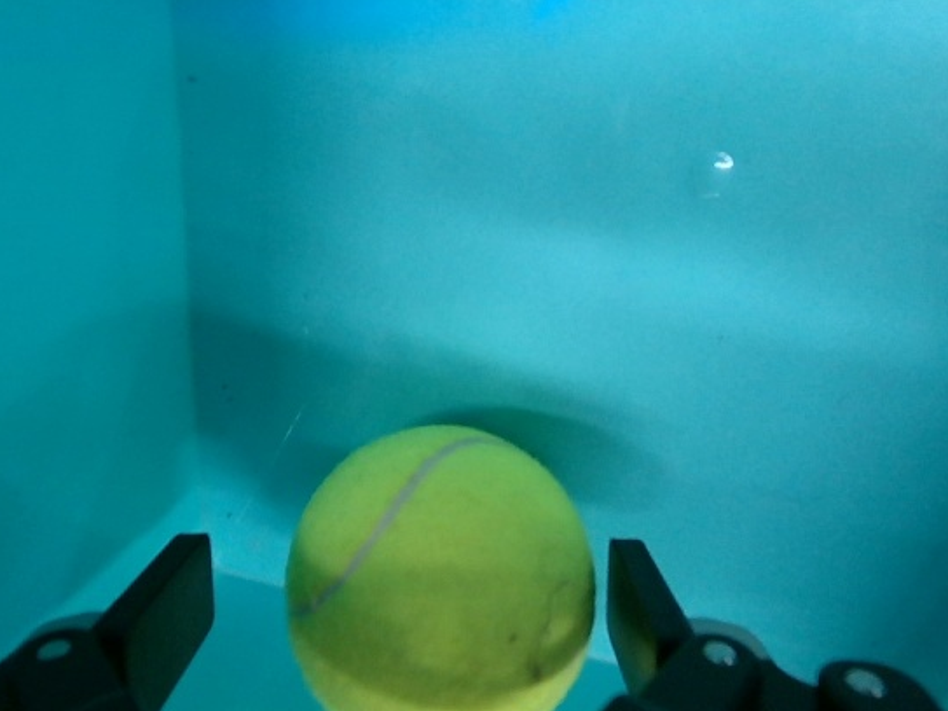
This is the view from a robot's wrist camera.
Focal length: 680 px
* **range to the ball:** 13.3 cm
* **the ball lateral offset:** right by 0.7 cm
